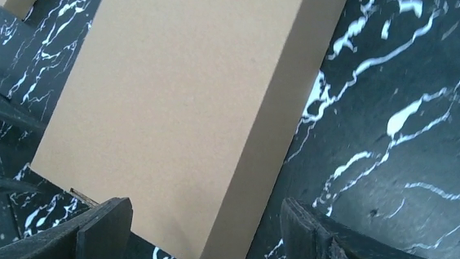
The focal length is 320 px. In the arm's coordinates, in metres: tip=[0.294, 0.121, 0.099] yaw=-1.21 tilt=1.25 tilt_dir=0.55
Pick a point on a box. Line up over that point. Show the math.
Box: pixel (179, 109)
Spot straight below the gripper: (236, 216)
Offset right in the image ≈ -0.028 m
Offset up in the image ≈ 0.066 m
Image right, in the arm's axes = (cos(yaw), sin(yaw)) = (cos(-1.21), sin(-1.21)) = (0.353, -0.936)
Image up, in the arm's axes = (-sin(yaw), cos(yaw)) = (0.936, 0.353)
Move = offset right * image right + offset up * image up = -0.028 * (0.353, -0.936) + 0.066 * (0.936, 0.353) = (0.052, 0.050) m
Target = tip + move = (0.294, 0.121) + (0.052, 0.050) = (0.346, 0.171) m
Distance to move = sqrt(0.052^2 + 0.050^2) = 0.072 m
Already lined up (within 0.02 m)? 0.072 >= 0.02, so no
